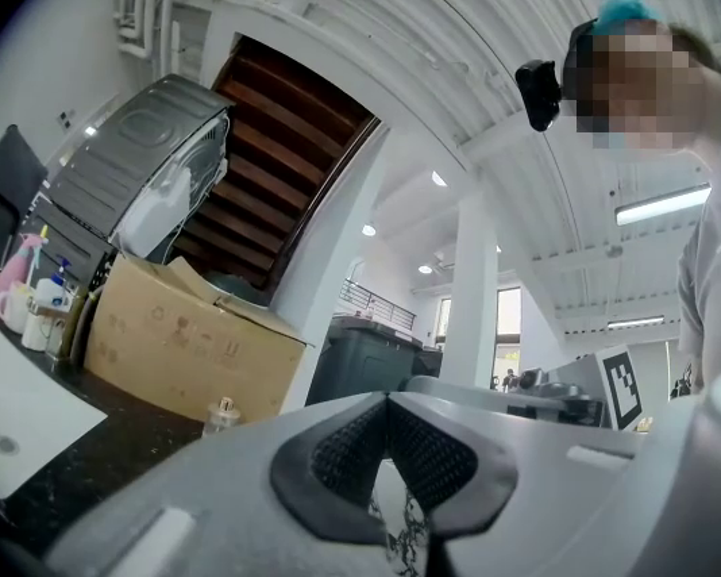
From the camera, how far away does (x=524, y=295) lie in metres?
4.939

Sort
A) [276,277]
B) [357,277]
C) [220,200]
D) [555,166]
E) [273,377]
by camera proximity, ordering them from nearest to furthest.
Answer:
[273,377]
[555,166]
[220,200]
[276,277]
[357,277]

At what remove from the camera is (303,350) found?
51.7 cm

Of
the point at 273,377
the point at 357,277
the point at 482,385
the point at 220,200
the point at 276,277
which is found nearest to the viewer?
the point at 273,377

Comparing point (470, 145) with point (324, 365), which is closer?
point (324, 365)

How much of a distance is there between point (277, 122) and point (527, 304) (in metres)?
6.732

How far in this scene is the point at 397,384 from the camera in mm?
1076

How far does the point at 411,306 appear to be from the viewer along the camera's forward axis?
638.9 cm

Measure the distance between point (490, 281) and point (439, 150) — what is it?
1079 mm

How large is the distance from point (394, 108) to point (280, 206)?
52.56 inches

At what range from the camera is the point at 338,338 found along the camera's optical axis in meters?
1.039

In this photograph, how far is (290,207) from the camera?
1.867m

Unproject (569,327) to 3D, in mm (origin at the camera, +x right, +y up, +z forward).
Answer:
(5049, -943, 3450)

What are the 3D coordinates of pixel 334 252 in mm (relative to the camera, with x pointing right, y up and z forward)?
(-116, 160, 890)

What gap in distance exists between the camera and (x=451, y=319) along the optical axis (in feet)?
4.129

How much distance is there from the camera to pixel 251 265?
2.249m

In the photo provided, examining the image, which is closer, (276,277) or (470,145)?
(470,145)

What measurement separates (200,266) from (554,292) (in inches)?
209.62

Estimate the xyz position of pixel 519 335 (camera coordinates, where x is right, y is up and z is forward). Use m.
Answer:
(4.471, -1.343, 4.690)

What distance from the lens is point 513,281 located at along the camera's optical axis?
16.987ft

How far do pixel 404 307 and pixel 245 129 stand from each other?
5.974m

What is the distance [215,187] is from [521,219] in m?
3.192

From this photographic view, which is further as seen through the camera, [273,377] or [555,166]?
[555,166]
